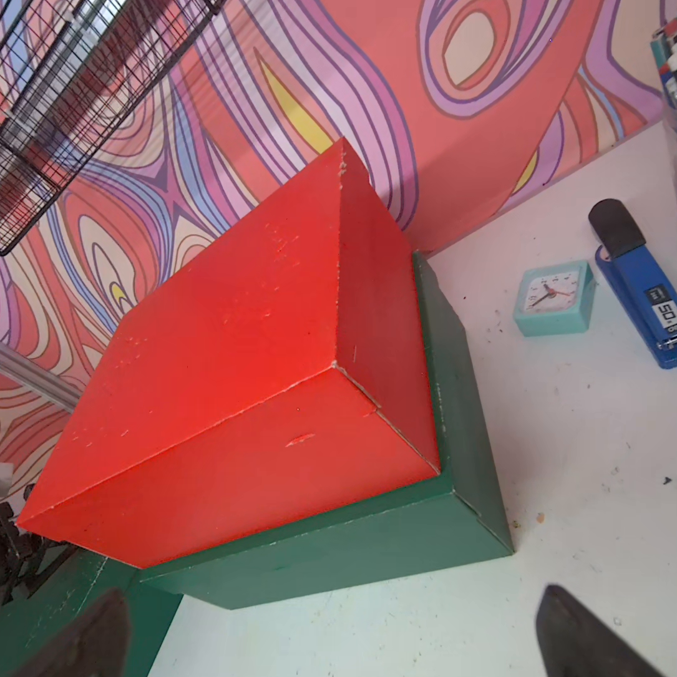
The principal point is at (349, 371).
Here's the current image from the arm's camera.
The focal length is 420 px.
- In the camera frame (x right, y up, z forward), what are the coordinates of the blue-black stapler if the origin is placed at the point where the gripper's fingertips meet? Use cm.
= (24.5, 13.3, 25.7)
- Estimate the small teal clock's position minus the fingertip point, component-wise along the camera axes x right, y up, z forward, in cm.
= (21.0, 11.0, 31.0)
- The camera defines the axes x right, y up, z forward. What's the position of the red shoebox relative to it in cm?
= (-4.5, -2.1, 23.2)
